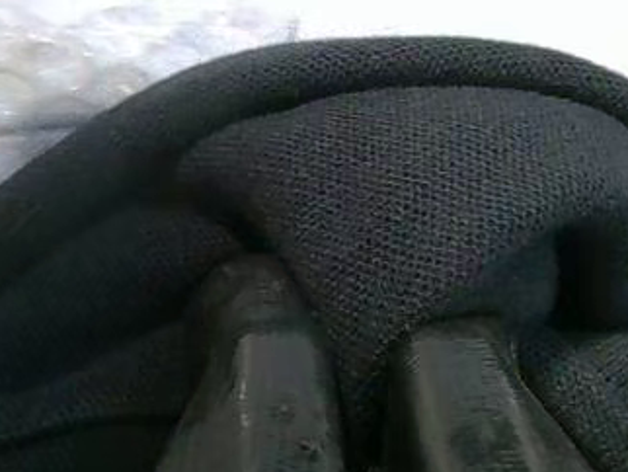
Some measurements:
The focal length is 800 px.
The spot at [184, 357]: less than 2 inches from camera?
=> no
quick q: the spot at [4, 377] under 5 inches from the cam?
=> yes
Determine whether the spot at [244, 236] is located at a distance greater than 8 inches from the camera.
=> no
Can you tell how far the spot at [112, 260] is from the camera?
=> The camera is 3.5 inches from the spot at [112, 260].
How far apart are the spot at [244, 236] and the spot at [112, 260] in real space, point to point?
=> That's roughly 0.7 inches.
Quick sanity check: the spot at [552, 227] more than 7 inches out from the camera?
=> no
